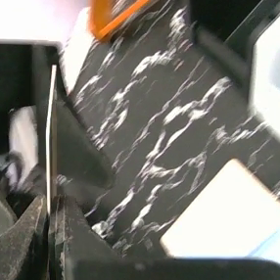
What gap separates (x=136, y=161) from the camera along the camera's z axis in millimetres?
459

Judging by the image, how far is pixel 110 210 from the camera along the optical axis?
0.460 meters

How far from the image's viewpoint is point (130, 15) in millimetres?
548

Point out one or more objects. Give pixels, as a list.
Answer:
- card (48, 145)

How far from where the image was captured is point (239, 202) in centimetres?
34.6

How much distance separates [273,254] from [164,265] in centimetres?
30.0

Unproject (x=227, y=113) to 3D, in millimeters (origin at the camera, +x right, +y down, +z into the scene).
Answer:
(82, -24, 391)

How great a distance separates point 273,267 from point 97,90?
1.807ft

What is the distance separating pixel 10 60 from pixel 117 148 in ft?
0.795

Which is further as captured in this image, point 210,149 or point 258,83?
point 210,149

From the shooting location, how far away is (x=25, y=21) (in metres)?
0.683

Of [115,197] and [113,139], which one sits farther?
[113,139]

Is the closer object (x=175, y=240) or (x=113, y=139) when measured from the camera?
(x=175, y=240)

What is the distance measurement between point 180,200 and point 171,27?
0.745 feet

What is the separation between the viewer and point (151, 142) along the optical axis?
0.453m

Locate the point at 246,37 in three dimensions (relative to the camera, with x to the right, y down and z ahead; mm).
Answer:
(101, -99, 403)

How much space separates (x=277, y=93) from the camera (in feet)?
0.978

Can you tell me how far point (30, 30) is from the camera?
696 mm
